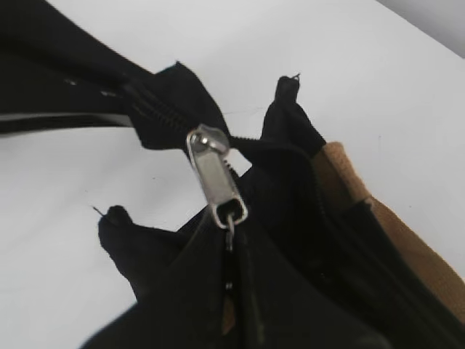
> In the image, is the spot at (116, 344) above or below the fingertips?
below
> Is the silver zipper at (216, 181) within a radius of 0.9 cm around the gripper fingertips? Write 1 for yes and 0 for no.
0
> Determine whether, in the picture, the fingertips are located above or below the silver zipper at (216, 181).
below
